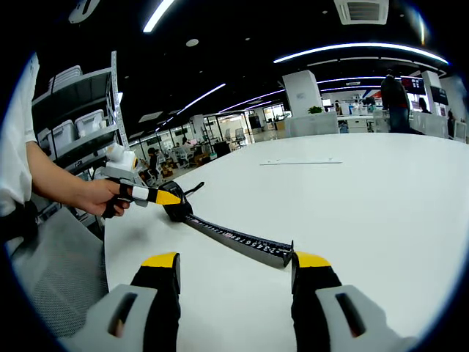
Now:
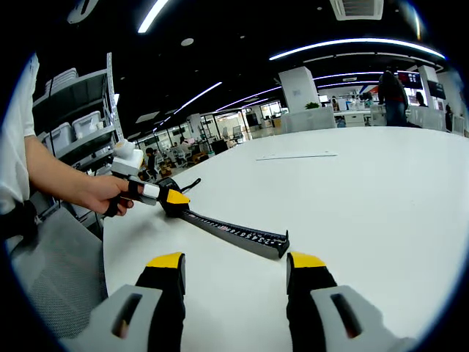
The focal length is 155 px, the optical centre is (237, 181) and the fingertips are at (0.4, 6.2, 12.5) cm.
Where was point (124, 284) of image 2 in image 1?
[119, 283]
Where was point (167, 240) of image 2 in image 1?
[170, 244]
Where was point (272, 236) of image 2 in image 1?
[277, 245]
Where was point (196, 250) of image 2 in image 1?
[200, 256]
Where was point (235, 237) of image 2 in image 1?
[240, 245]
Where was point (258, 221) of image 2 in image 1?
[261, 230]
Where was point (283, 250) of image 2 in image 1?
[288, 259]
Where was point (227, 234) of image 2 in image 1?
[232, 241]
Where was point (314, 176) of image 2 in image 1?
[318, 183]
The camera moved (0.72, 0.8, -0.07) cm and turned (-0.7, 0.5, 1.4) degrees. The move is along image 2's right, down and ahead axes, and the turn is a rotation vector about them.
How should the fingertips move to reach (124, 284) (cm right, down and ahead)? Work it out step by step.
Match in image 1: (119, 283)
Lens distortion: too large to triangulate
Depth by eye ≈ 14.8 cm
Right of the camera ≈ -17.2 cm
Down from the camera ≈ 15.7 cm
Offset = (right, down, depth) - fingertips = (-17.2, 15.7, 14.8) - (0.4, 6.2, 12.5) = (-17.6, 9.5, 2.3) cm
Would the fingertips close on that exact spot? no
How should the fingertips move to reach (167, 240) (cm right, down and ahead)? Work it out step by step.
Match in image 1: (170, 244)
Lens distortion: too large to triangulate
Depth by eye ≈ 24.6 cm
Right of the camera ≈ -12.6 cm
Down from the camera ≈ 10.7 cm
Offset = (right, down, depth) - fingertips = (-12.6, 10.7, 24.6) - (0.4, 6.2, 12.5) = (-13.0, 4.5, 12.1) cm
Would the fingertips close on that exact spot? no
